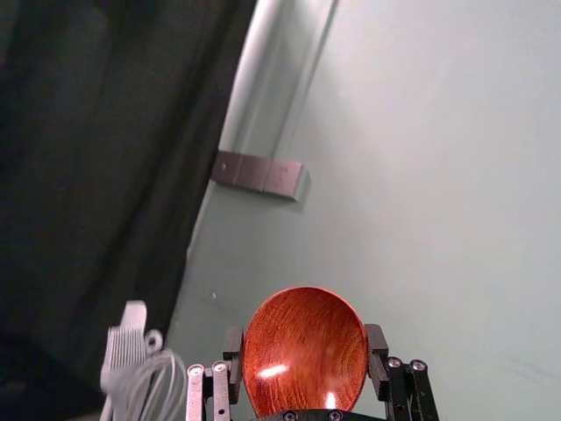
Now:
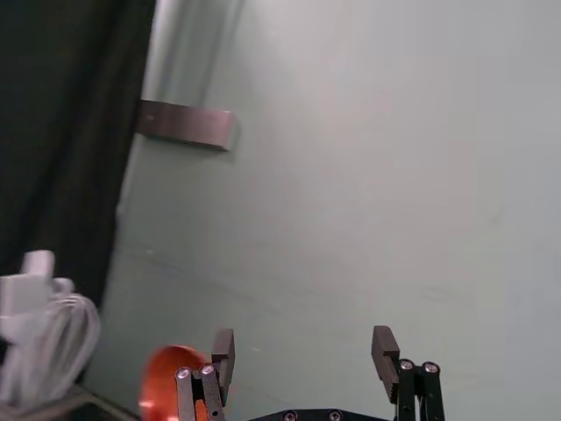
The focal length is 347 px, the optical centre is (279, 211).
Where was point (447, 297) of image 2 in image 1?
[536, 378]
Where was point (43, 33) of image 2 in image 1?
[143, 94]
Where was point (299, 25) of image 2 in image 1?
[371, 84]
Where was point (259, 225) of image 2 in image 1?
[324, 278]
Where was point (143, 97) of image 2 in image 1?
[220, 148]
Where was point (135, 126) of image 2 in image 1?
[210, 174]
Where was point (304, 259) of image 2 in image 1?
[370, 317]
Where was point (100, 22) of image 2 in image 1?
[189, 83]
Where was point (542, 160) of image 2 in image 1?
out of view
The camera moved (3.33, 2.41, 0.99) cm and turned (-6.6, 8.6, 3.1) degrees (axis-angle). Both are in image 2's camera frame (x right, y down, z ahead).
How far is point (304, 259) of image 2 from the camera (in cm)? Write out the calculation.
In image 1: (370, 317)
Lens distortion: small
Without the rotation = (370, 317) rotated by (6.6, -8.6, -3.1) degrees = (319, 269)
Parallax in x = 319 − 304 = 15 px
Pixels from centre = 319 − 279 = 40 px
Depth = (focal length × move right − pixels from centre × move ahead) / parallax = (347 × 3.33 − 40 × 0.99) / 15 = (1155.51 − 39.6) / 15 = 1115.91 / 15 = 74.4 cm
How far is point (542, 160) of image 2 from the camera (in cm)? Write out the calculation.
In image 1: out of view, so can't triangulate
Estimated depth ≈ 63.4 cm
